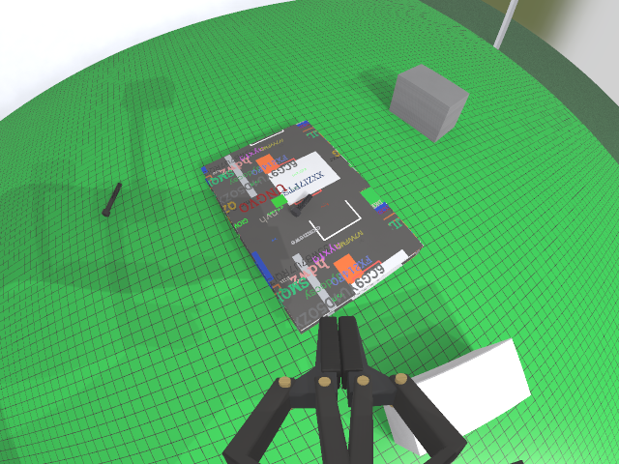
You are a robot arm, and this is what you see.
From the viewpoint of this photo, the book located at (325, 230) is 25.4 centimeters away.
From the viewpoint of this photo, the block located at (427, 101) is 30.4 centimeters away.
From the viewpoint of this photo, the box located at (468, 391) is 15.8 centimeters away.
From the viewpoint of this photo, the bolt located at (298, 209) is 25.4 centimeters away.
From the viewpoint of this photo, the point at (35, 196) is 29.2 centimeters away.
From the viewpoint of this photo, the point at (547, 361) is 21.3 centimeters away.
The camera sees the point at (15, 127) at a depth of 37.0 centimeters.
